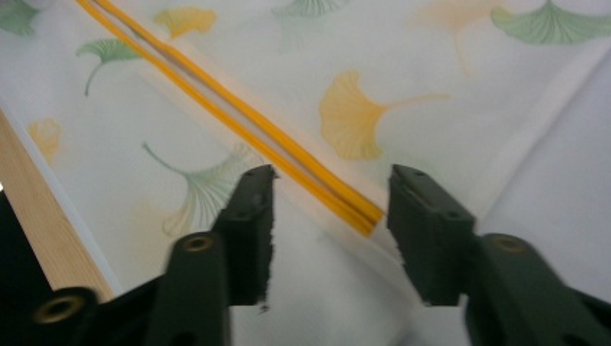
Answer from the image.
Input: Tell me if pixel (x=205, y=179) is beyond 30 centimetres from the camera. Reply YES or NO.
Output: NO
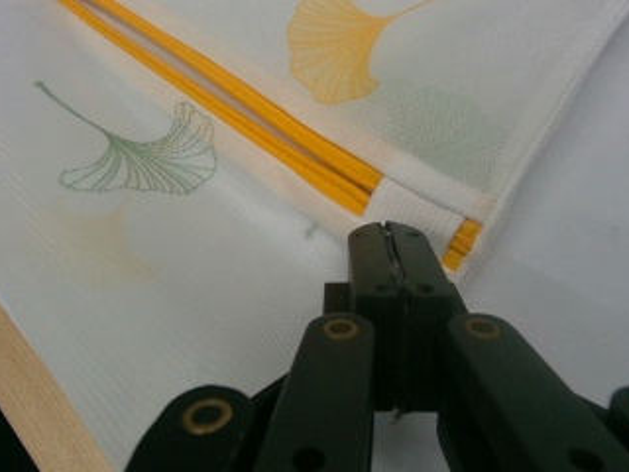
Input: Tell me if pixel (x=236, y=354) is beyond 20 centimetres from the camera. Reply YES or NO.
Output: NO
